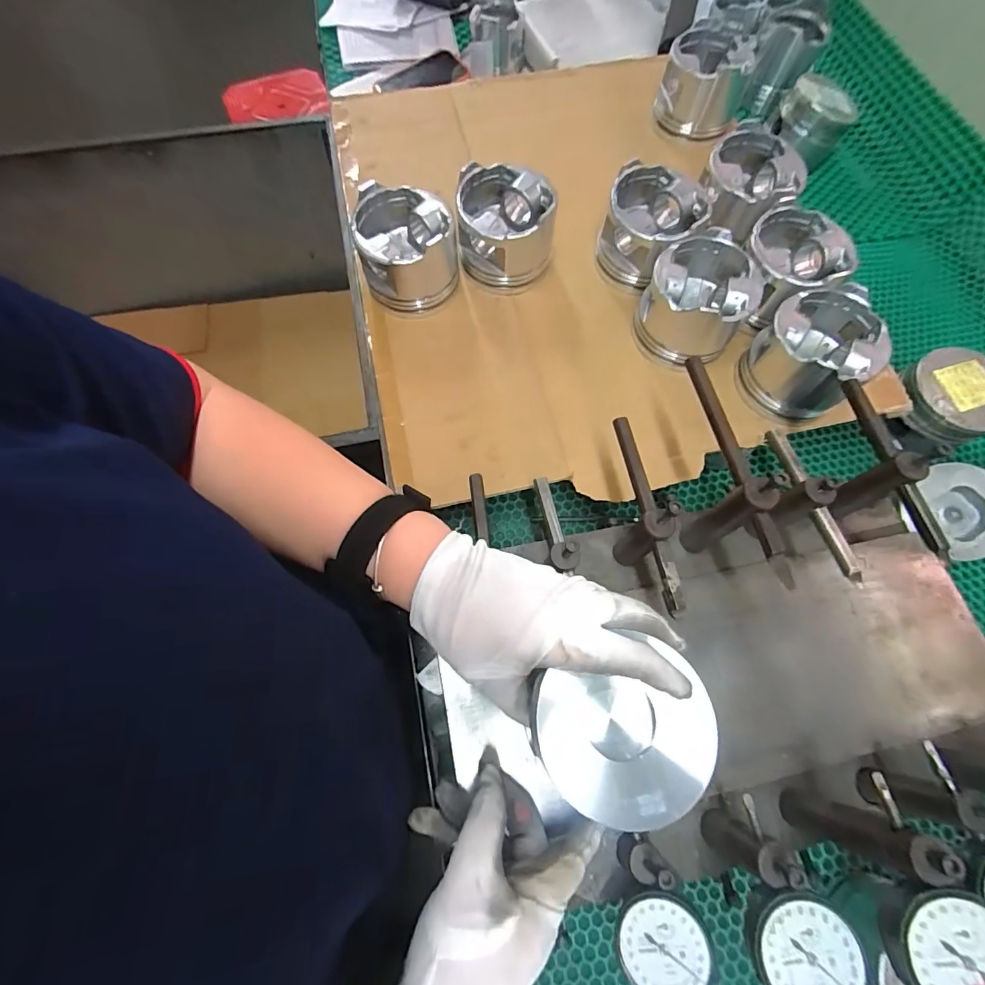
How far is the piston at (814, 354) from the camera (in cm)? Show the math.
Endpoints: (749, 397), (871, 308)
Physical span ≈ 14.8 cm
Apparent span = √((871 - 749)² + (397 - 308)²) = 151 px
Focal length ≈ 470 px
Depth = focal length · physical span / apparent span = 470 · 14.8 / 151 = 46.1 cm
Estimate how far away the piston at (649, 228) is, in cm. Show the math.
Endpoints: (675, 171), (623, 285)
Physical span ≈ 13.8 cm
Apparent span = √((675 - 623)² + (285 - 171)²) = 125 px
Depth = focal length · physical span / apparent span = 470 · 13.8 / 125 = 51.9 cm
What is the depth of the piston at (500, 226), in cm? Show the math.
Endpoints: (503, 163), (503, 289)
Physical span ≈ 13.6 cm
Apparent span = 289 - 163 = 126 px
Depth = focal length · physical span / apparent span = 470 · 13.6 / 126 = 50.7 cm
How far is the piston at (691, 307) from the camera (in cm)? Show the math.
Endpoints: (737, 245), (650, 353)
Physical span ≈ 14.3 cm
Apparent span = √((737 - 650)² + (353 - 245)²) = 139 px
Depth = focal length · physical span / apparent span = 470 · 14.3 / 139 = 48.4 cm
